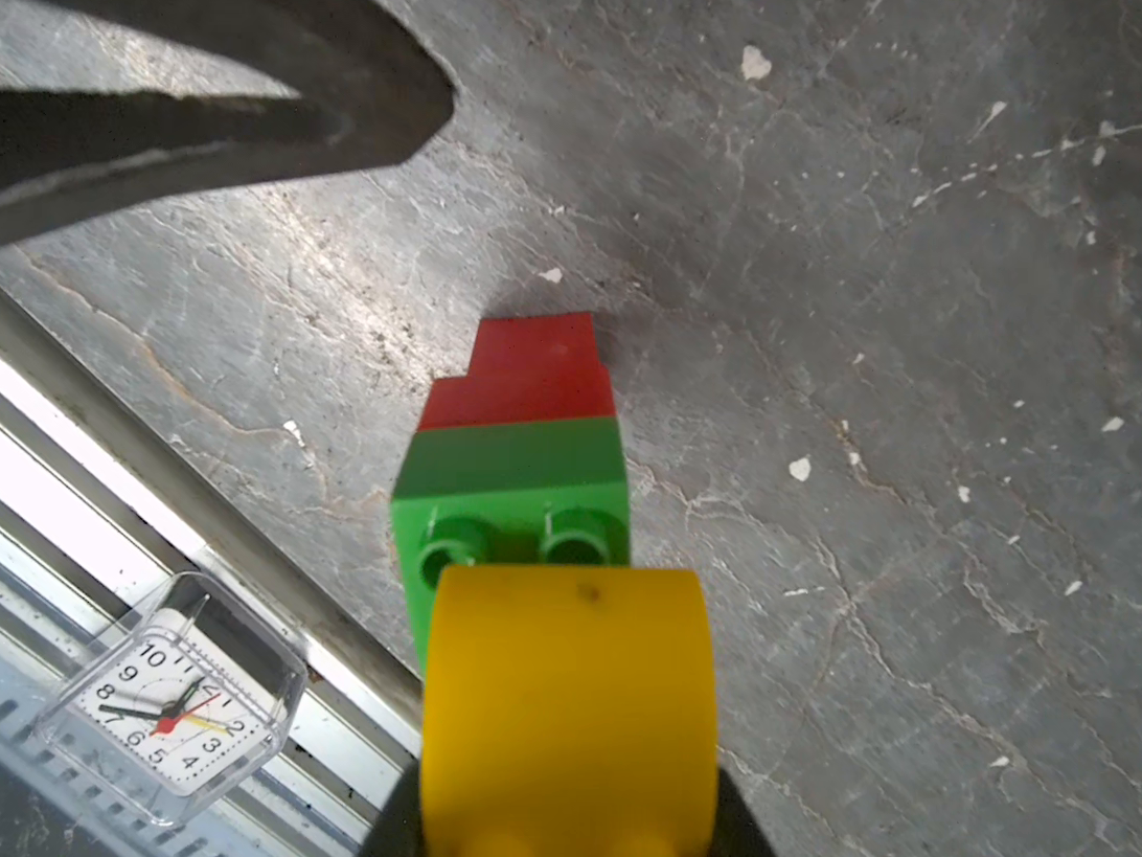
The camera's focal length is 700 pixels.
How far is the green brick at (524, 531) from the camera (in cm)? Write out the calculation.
True size ~ 3.2 cm
Edge pixels: (398, 552), (629, 515)
Size in pixels = sqrt((629 - 398)**2 + (552 - 515)**2) = 234 px
Depth = focal length * true size / size in pixels = 700 * 3.2 / 234 = 9.6 cm
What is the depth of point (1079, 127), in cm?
18.5
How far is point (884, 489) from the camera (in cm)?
22.7
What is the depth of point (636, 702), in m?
0.078
